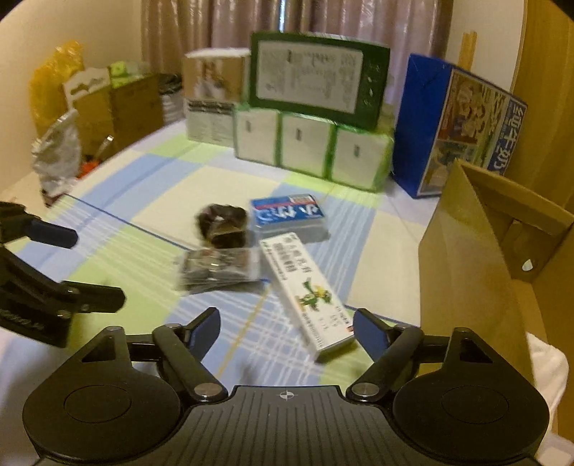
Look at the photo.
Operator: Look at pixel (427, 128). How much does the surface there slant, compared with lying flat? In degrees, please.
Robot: 89
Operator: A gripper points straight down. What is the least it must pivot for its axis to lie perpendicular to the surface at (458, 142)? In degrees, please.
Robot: 88
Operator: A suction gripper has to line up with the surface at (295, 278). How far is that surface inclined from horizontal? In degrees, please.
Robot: 1
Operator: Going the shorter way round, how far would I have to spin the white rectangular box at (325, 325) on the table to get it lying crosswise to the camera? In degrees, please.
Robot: 66
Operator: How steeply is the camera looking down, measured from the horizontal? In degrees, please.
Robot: 41
